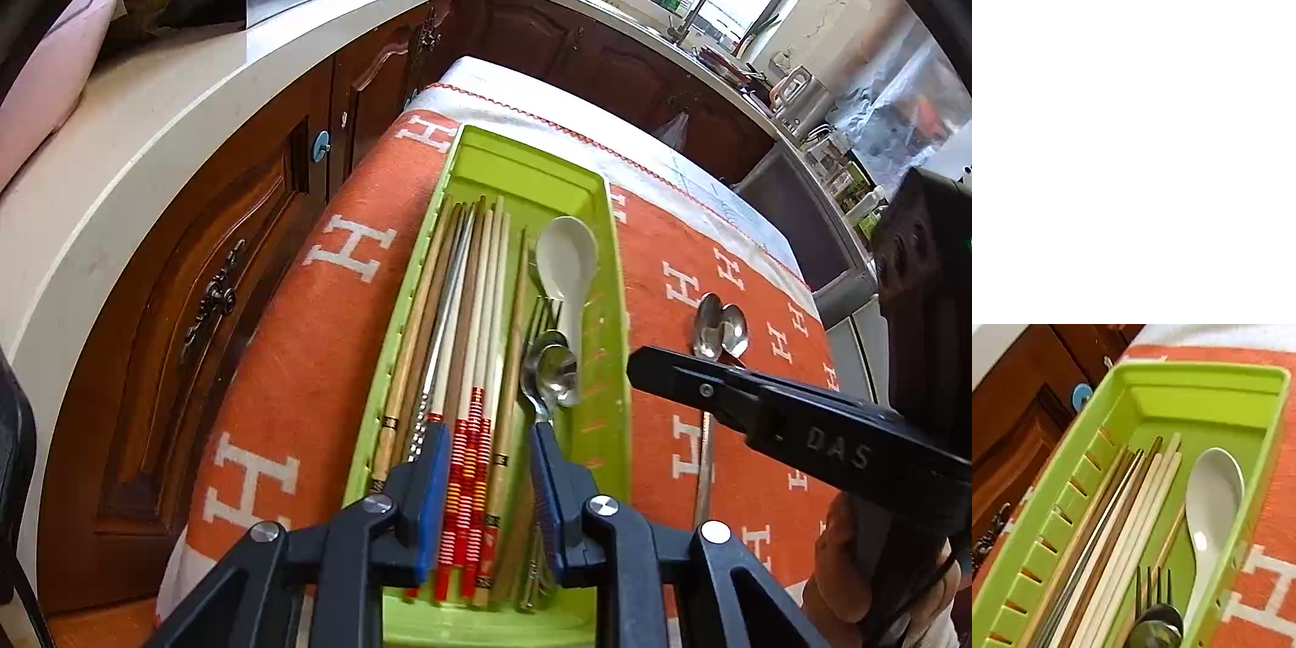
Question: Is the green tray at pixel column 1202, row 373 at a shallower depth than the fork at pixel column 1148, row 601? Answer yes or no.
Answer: no

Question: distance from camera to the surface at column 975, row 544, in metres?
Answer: ~0.35 meters

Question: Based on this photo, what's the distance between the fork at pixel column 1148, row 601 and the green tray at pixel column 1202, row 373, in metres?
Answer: ~0.14 meters

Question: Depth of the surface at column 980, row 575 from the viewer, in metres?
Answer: ~0.26 meters

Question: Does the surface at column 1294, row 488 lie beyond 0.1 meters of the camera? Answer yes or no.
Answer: yes

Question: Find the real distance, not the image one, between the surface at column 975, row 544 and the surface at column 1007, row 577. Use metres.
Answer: ~0.18 meters

